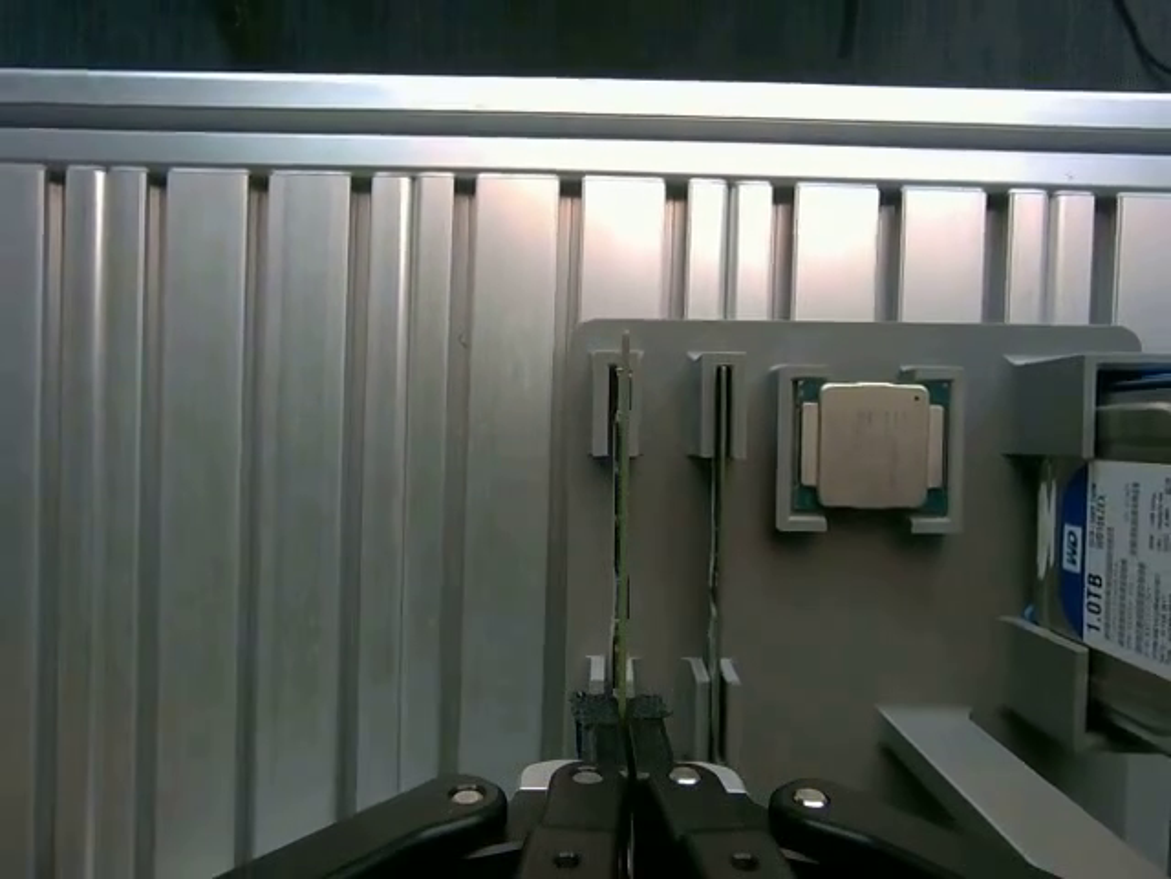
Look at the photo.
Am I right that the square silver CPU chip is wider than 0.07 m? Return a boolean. False
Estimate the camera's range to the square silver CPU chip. 0.247 m.
